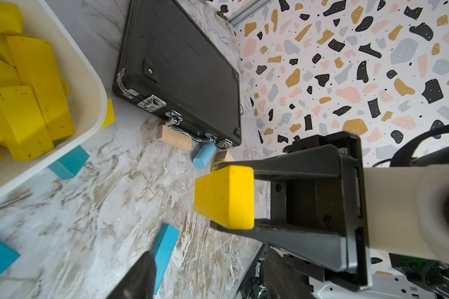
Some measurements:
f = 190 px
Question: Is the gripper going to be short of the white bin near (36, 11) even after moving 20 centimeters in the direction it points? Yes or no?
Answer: no

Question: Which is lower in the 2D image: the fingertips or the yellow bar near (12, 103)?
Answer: the fingertips

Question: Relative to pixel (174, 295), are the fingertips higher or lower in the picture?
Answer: higher

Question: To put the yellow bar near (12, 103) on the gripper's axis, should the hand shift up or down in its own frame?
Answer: up

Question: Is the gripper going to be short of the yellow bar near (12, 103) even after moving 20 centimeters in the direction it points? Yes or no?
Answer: no

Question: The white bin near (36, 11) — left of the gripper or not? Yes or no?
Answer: yes

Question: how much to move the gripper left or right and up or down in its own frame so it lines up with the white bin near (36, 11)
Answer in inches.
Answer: 6.4 inches to the left, 4.8 inches up

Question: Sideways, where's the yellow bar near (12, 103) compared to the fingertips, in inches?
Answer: 6.7 inches to the left

